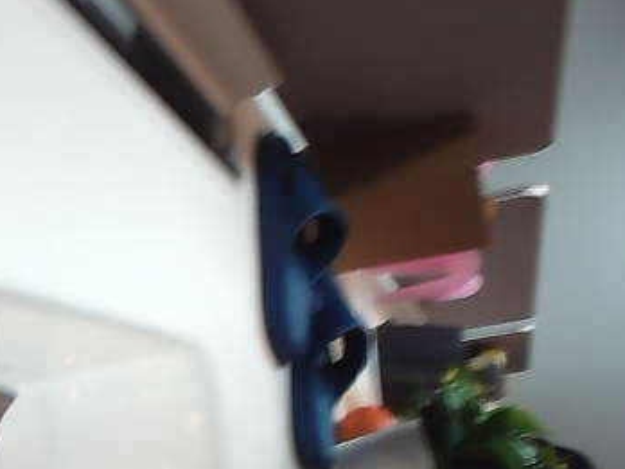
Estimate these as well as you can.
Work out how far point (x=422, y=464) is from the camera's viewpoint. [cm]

75.9 cm

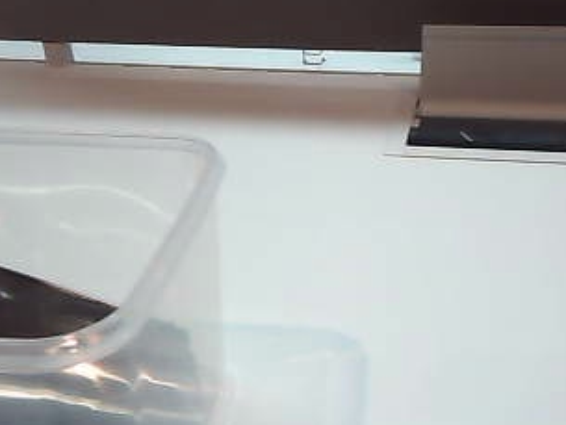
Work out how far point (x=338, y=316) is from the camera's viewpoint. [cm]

39.2 cm

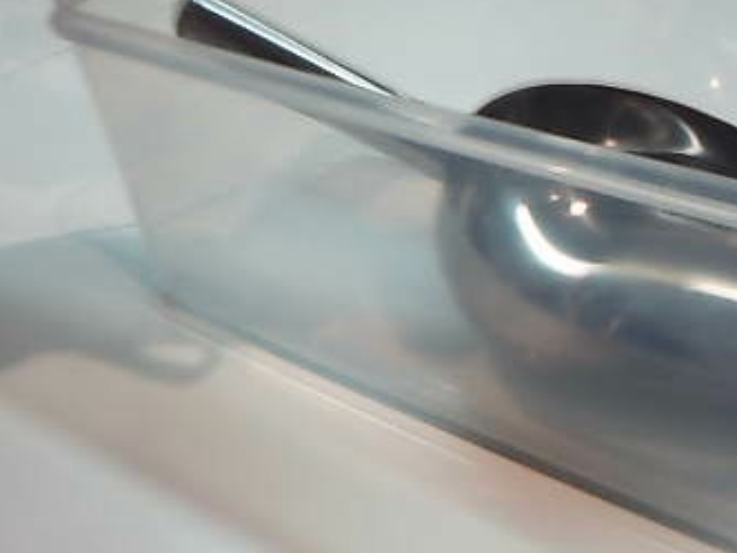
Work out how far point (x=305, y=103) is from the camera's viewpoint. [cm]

25.3 cm

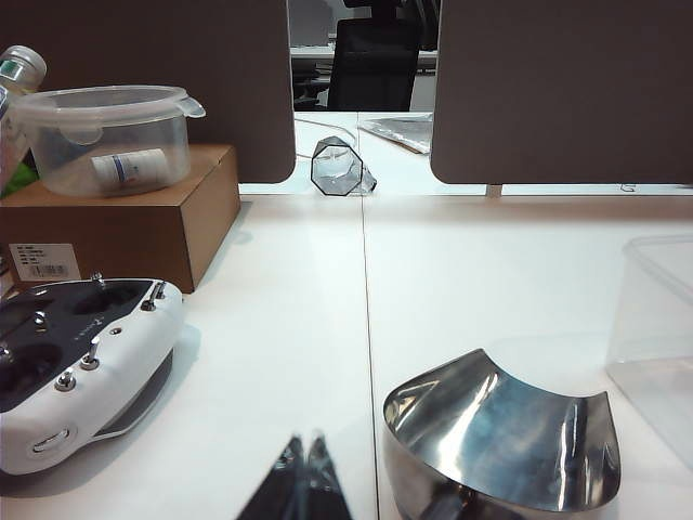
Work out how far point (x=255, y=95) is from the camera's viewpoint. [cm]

65.7 cm

